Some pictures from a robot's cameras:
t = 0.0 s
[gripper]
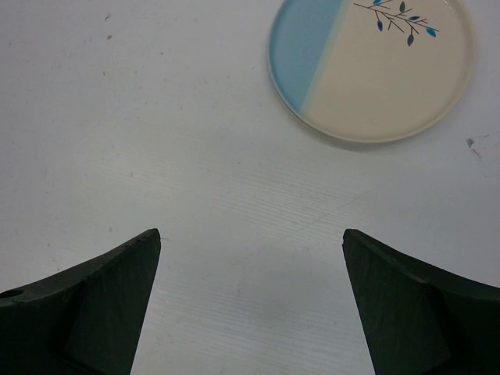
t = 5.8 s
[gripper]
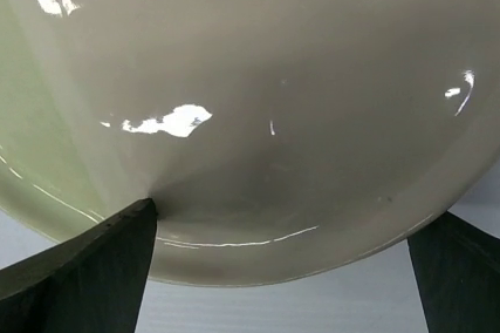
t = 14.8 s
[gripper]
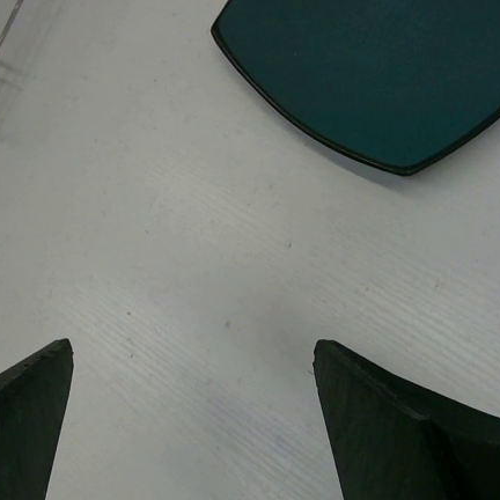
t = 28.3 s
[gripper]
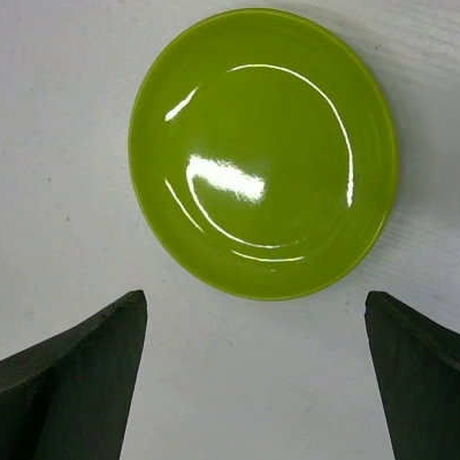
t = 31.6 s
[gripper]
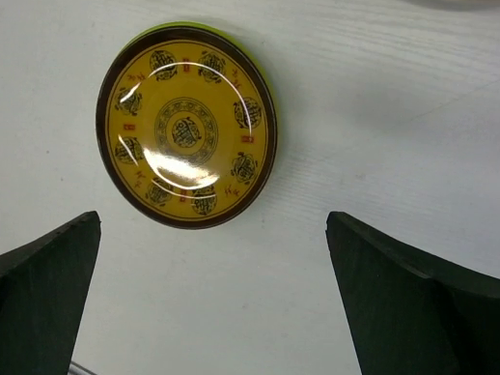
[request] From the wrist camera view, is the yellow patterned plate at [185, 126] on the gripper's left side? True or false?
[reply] true
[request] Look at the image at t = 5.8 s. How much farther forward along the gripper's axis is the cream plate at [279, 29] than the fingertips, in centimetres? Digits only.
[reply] 3.1
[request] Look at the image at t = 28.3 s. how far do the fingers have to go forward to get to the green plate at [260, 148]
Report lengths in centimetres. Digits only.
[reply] 11.2
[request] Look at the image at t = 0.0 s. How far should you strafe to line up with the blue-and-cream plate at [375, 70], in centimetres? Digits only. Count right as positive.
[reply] 13.6
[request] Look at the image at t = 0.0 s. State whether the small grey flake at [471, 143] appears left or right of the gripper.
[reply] right
